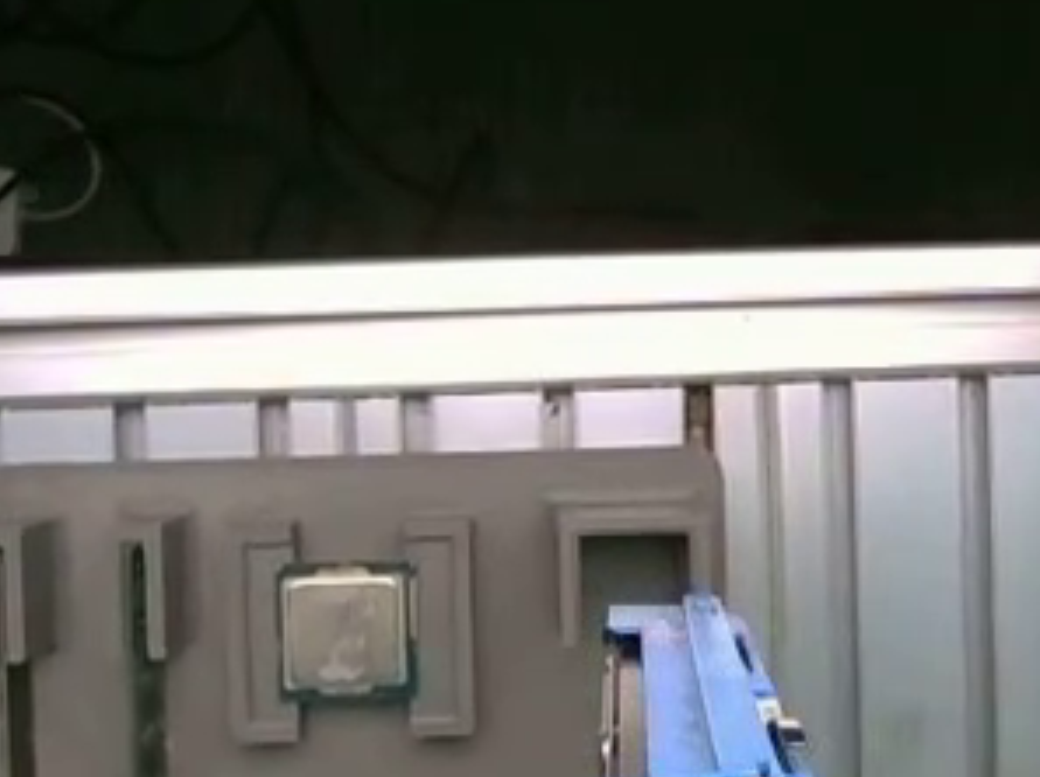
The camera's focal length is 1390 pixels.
Along the camera's viewing axis, the small square silver chip at (344, 614) is 37.0 cm out.
Width-wise, the small square silver chip at (344, 614) comes in at 3.4 cm.
